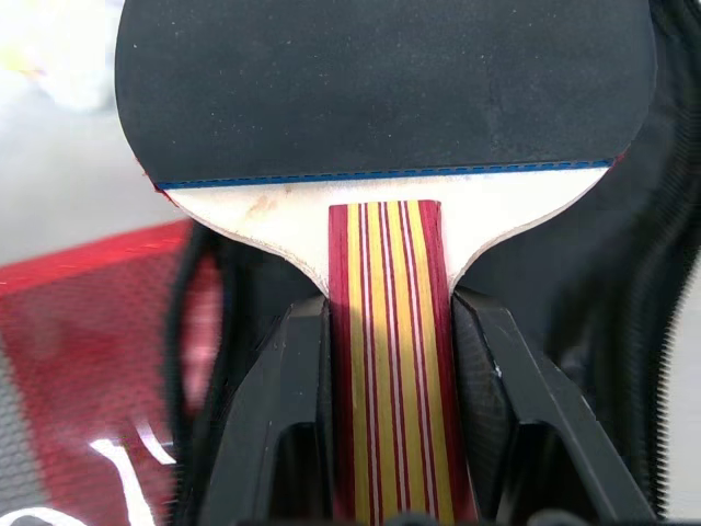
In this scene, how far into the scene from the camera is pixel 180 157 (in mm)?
108

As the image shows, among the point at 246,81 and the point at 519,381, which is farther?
the point at 246,81

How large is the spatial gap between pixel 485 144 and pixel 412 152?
18mm

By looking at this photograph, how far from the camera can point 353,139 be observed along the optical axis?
0.350 feet

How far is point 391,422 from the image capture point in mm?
76

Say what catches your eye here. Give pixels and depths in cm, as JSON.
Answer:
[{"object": "table tennis paddle", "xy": [379, 89], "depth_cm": 10.9}]

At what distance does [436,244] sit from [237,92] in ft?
0.215

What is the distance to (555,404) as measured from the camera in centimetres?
6.1

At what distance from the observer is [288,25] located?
11.6cm

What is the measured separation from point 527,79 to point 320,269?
0.232ft

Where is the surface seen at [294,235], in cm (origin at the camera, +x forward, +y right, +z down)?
(10.0, -1.2, -0.6)

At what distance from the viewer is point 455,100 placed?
107 mm

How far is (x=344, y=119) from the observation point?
10.8cm

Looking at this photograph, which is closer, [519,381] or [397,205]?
[519,381]

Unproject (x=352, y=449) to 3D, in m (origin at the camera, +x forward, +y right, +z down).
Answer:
(0.077, 0.001, 0.033)

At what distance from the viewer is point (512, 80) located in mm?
108

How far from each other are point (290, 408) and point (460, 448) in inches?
1.34
